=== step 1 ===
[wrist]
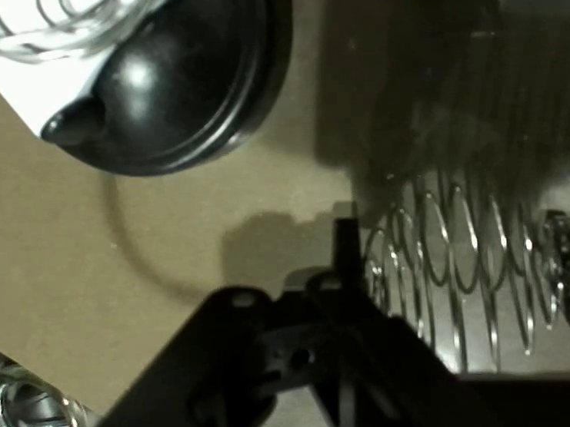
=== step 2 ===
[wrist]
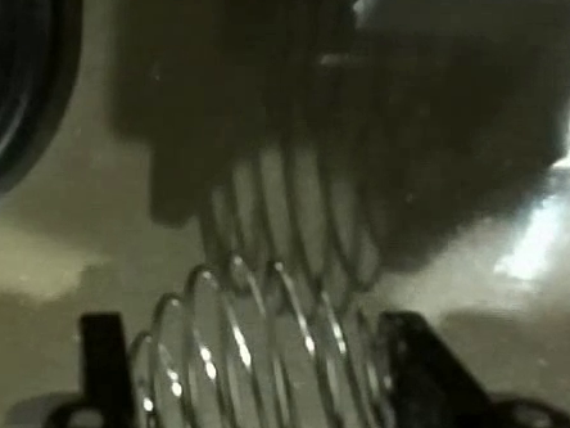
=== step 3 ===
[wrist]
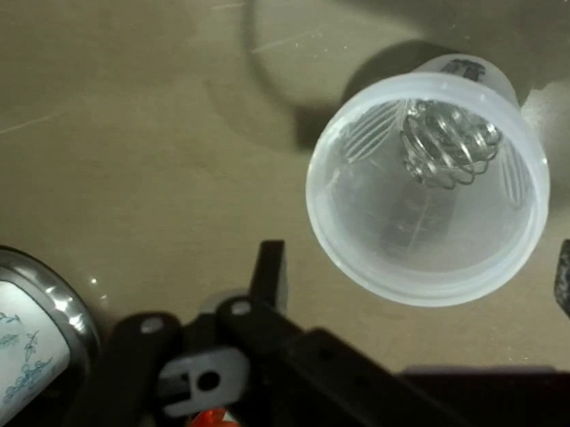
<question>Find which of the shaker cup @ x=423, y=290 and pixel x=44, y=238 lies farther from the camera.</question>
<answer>pixel x=44, y=238</answer>
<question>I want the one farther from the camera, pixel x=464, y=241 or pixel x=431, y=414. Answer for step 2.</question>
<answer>pixel x=464, y=241</answer>
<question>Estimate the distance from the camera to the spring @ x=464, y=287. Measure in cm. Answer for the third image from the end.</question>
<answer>17.8 cm</answer>
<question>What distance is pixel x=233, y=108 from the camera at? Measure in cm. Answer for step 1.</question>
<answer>17.0 cm</answer>
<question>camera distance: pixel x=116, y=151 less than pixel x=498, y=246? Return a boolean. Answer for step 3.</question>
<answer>false</answer>
